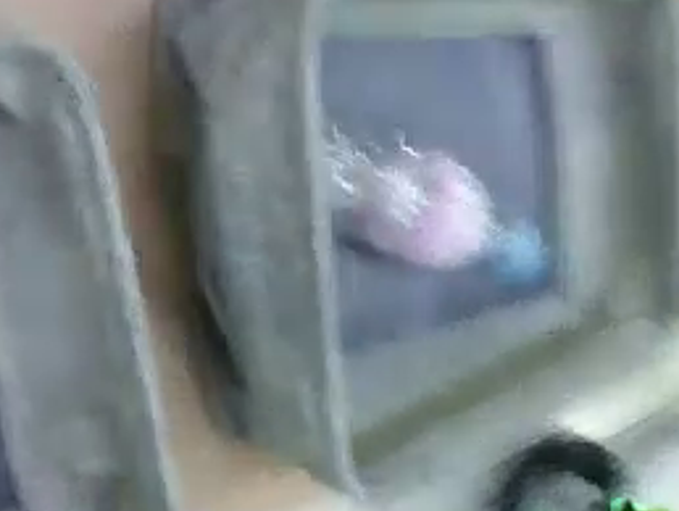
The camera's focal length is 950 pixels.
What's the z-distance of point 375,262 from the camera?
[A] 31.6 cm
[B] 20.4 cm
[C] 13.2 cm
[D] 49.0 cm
[D] 49.0 cm
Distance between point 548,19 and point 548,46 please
1.7 cm
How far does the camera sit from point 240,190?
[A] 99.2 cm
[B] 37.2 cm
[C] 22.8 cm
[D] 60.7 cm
[B] 37.2 cm
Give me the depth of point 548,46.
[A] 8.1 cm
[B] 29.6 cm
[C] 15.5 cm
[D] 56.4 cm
[D] 56.4 cm
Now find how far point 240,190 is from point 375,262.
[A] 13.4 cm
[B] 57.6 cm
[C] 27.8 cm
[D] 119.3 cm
[A] 13.4 cm
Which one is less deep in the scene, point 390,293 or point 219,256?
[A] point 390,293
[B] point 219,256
[B] point 219,256
